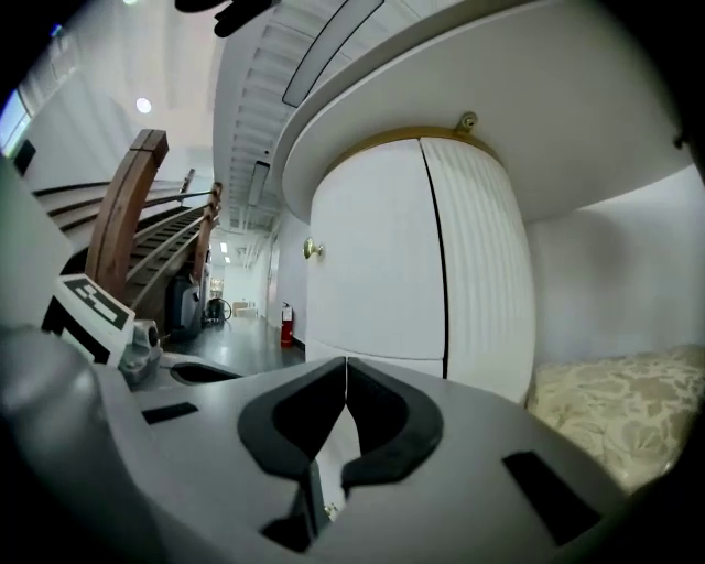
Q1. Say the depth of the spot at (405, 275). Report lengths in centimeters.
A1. 13.7 cm

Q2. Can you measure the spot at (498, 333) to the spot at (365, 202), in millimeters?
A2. 180 mm

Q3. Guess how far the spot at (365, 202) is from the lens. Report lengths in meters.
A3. 0.162 m

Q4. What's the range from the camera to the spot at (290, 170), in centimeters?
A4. 23.4 cm

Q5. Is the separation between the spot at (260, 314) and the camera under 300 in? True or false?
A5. true

